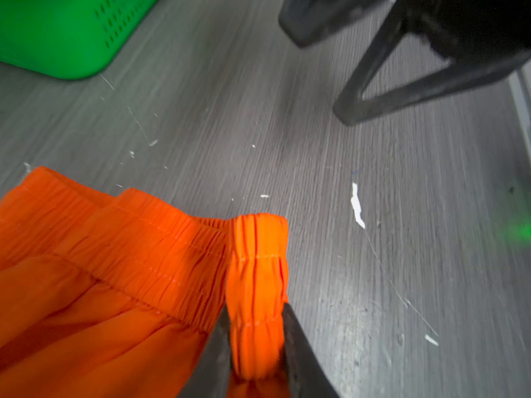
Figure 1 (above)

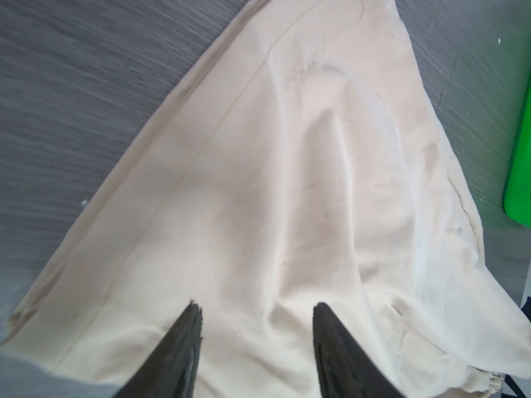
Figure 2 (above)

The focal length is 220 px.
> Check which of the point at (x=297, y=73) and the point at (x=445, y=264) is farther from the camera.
The point at (x=445, y=264)
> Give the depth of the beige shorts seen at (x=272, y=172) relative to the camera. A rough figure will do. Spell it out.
Fifteen centimetres
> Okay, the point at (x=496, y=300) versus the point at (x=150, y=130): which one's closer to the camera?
The point at (x=150, y=130)
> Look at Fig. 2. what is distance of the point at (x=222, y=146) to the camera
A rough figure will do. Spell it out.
Fourteen centimetres
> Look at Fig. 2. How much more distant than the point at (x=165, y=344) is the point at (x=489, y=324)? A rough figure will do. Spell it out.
Twenty-one centimetres
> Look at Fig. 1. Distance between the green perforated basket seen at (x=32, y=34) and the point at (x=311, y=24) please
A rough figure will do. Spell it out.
Twenty centimetres
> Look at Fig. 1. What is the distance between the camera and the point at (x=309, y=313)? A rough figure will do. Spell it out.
Fifteen centimetres
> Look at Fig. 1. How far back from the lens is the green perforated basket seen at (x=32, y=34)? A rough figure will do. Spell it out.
Fourteen centimetres
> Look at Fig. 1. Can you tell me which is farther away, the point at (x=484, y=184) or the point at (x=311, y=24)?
The point at (x=484, y=184)
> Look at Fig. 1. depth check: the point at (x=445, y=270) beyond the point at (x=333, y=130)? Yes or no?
No
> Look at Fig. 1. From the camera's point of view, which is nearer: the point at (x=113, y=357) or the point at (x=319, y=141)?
The point at (x=113, y=357)
